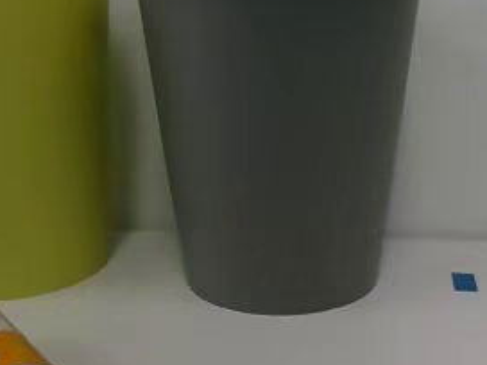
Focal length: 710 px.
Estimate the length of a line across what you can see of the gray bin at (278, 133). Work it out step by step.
Real size ≈ 16.4 cm
Opposite edges: (164, 144), (395, 148)
Size in the image = √((395 − 164)² + (148 − 144)²) = 231 px
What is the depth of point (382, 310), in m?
0.53
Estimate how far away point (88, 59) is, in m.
0.50
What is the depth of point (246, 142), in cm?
45.2
